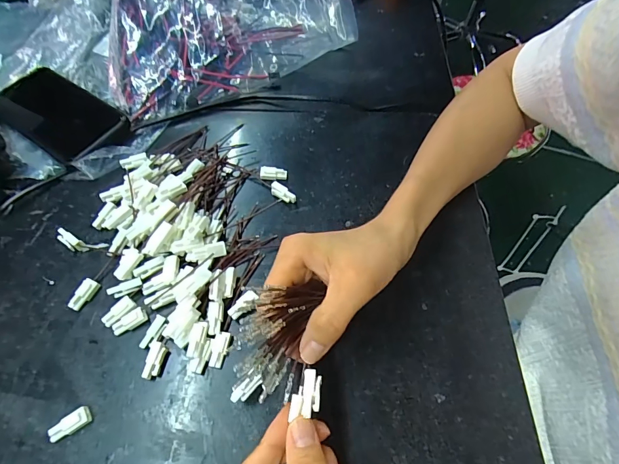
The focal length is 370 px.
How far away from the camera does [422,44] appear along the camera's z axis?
0.461 m

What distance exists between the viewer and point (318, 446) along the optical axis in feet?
0.641

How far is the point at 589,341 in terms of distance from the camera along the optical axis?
0.894 feet

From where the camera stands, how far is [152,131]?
0.388m

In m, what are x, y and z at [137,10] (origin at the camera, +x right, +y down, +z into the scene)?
(-0.178, -0.230, 0.382)

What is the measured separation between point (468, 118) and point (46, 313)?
370 mm

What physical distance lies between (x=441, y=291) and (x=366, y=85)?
0.254 metres

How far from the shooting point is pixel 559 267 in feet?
1.008

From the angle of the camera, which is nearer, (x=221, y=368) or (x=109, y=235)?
(x=221, y=368)

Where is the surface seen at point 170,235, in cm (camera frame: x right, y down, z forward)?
(-11.2, 0.3, 29.4)

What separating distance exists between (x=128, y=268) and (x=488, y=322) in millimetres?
282

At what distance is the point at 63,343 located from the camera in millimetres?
273

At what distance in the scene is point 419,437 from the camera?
242mm

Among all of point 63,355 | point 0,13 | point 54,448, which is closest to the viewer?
point 54,448

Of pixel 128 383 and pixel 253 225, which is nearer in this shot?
pixel 128 383

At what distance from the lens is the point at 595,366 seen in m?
0.265

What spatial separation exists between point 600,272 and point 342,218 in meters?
0.195

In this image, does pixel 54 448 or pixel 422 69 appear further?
pixel 422 69

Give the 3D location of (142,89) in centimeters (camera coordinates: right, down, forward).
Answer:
(-17.3, -14.7, 38.0)

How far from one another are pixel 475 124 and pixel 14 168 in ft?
1.406

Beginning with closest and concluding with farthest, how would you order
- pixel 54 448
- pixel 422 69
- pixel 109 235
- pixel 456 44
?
pixel 54 448, pixel 109 235, pixel 422 69, pixel 456 44

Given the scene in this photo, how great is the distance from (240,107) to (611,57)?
31.8cm

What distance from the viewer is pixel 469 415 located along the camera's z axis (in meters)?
0.248
